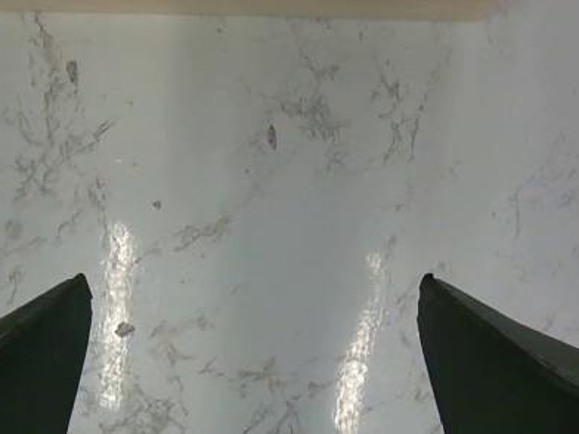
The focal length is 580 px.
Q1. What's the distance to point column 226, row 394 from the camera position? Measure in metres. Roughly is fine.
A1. Depth: 0.36 m.

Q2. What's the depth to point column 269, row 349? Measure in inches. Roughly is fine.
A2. That's 14 in.

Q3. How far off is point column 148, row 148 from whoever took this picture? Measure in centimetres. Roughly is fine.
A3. Estimated at 35 cm.

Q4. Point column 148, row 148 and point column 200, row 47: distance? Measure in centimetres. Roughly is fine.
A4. Estimated: 7 cm.

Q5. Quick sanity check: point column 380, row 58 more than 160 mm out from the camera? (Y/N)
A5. Y.

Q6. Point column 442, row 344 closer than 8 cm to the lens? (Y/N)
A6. N.

